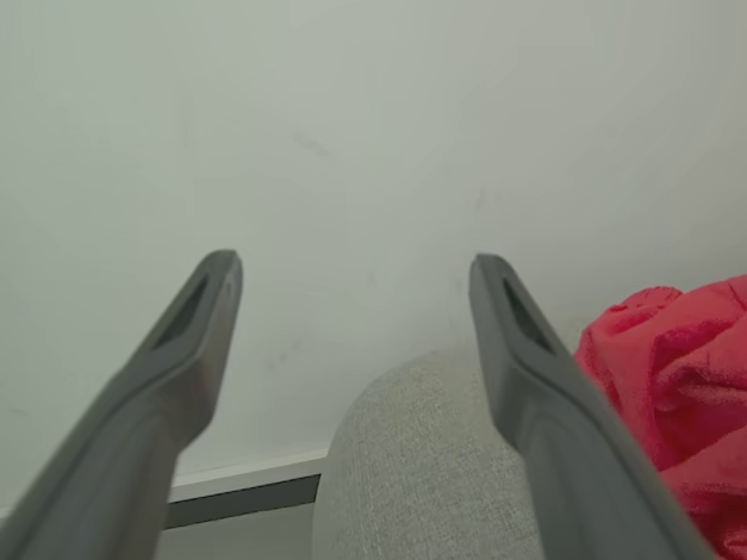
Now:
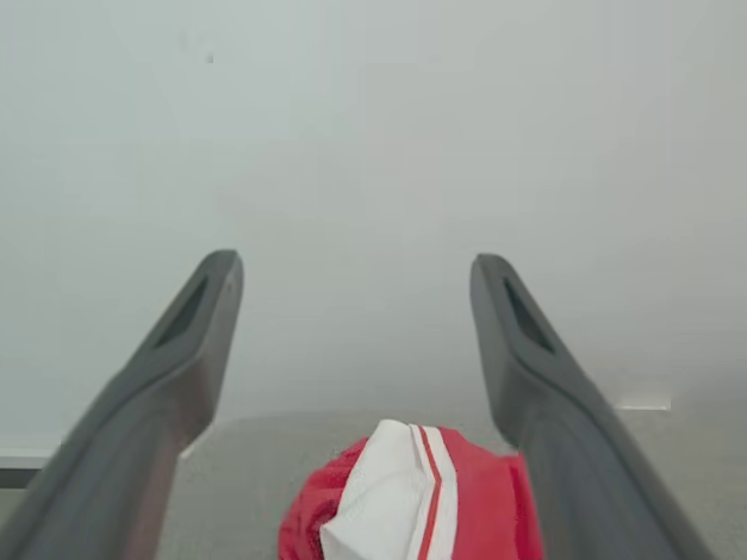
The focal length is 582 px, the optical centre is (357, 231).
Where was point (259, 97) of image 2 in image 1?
out of view
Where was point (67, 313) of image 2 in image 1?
[54, 299]
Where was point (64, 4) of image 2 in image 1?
out of view
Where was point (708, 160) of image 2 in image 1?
out of view
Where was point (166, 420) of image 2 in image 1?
on the gripper
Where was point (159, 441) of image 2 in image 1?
on the gripper
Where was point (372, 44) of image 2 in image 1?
out of view
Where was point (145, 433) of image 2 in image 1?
on the gripper
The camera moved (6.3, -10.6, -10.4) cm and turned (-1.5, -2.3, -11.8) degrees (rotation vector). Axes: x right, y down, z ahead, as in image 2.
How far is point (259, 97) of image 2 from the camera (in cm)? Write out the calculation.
Match in image 1: out of view, so can't triangulate
Depth by eye ≈ 58.5 cm
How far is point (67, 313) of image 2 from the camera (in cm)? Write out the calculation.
Match in image 1: (54, 299)
Lens distortion: small
Corrected for the turn = (54, 299) rotated by (1.5, 2.3, 11.8) degrees = (78, 223)
Disparity in y = 223 - 313 = -90 px
Pixels from centre = 223 - 231 = -8 px
Depth = (focal length · move down - pixels from centre · move ahead) / disparity = (582 · (-10.6) - (-8) · (-10.4)) / (-90) = (-6169.2 - 83.2) / (-90) = -6252.4 / (-90) = 69.5 cm
